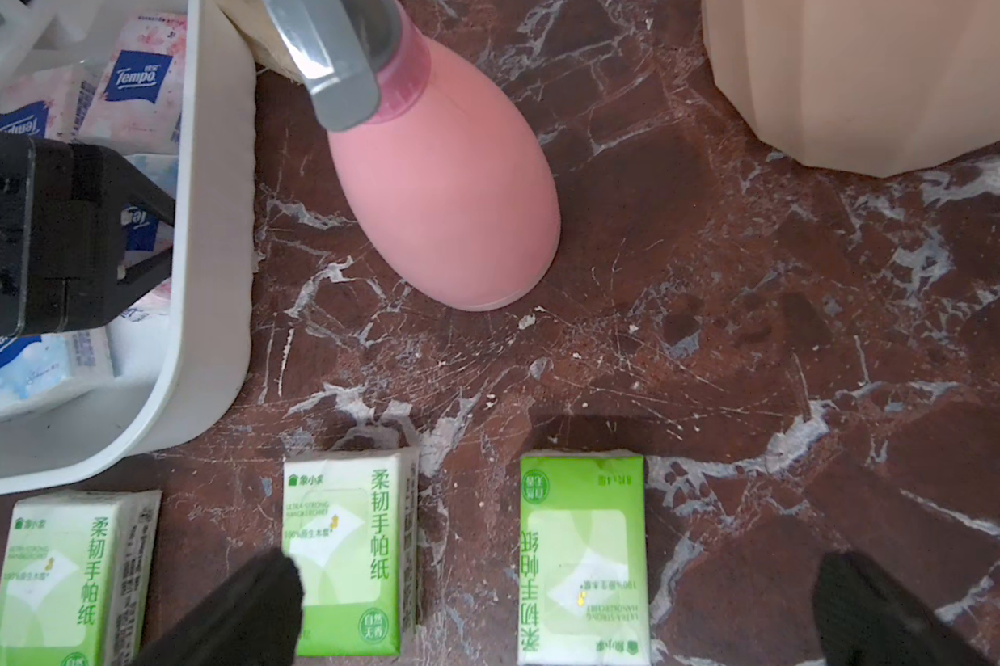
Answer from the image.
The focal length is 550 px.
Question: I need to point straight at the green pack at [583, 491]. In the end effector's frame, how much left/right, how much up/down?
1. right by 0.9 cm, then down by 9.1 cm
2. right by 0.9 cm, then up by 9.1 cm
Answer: 1

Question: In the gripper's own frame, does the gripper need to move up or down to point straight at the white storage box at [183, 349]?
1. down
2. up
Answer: 1

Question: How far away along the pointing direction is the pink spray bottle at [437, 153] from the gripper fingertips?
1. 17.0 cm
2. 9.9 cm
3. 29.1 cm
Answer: 2

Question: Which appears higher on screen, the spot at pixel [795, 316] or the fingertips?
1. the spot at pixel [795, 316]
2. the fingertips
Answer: 1

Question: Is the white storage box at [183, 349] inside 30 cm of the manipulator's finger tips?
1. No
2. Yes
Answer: 2

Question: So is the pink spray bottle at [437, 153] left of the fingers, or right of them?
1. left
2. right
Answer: 1

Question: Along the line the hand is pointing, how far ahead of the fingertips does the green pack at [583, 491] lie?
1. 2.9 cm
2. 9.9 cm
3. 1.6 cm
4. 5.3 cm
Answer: 2

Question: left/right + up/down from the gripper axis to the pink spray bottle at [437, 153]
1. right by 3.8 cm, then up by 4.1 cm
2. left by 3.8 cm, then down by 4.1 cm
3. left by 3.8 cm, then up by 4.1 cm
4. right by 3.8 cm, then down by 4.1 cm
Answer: 3

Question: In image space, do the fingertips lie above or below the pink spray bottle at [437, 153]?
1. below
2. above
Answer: 1

